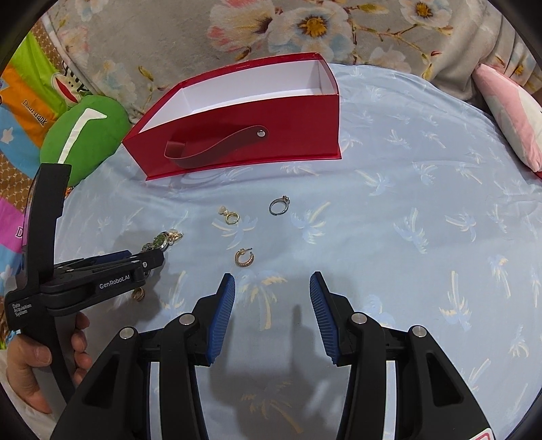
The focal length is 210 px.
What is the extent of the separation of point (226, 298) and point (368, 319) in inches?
2.67

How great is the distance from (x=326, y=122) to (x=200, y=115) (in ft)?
0.497

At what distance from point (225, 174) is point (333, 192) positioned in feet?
0.486

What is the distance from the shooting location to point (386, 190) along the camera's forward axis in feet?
0.704

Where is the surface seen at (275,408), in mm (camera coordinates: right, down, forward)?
(2, 134, 113)

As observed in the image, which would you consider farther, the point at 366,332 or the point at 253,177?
the point at 253,177

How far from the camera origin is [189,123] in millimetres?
231

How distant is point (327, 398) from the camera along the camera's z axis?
4.39 inches

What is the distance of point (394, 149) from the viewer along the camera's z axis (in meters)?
0.256

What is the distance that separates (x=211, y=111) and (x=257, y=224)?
147 millimetres

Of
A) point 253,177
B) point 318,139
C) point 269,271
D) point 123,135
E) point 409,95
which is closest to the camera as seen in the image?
point 269,271

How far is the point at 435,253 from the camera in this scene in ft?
0.521

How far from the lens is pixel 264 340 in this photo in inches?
5.84

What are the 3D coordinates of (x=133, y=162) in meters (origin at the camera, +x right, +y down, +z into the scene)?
(-0.317, -0.149, 0.388)

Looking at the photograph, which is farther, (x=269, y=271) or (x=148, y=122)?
(x=148, y=122)

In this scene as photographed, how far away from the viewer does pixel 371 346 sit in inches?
2.35

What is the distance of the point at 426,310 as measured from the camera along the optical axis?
0.132 m
